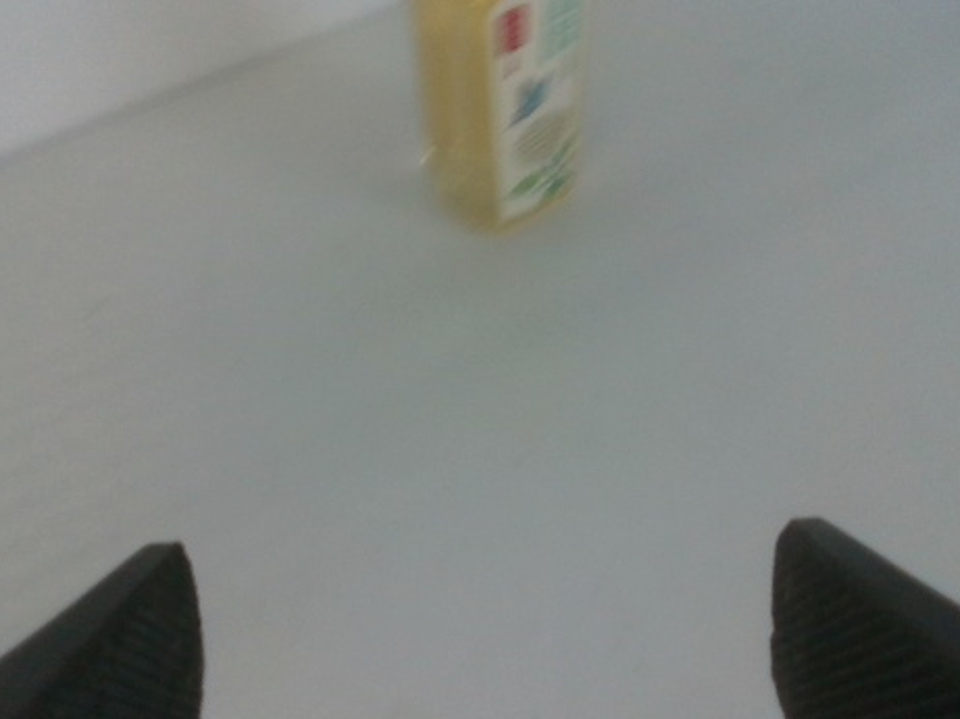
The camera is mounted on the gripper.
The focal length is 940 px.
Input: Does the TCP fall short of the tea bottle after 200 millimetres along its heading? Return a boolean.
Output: true
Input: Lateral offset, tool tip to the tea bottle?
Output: 13 millimetres right
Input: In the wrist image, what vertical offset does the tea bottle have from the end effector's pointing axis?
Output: 35 millimetres up
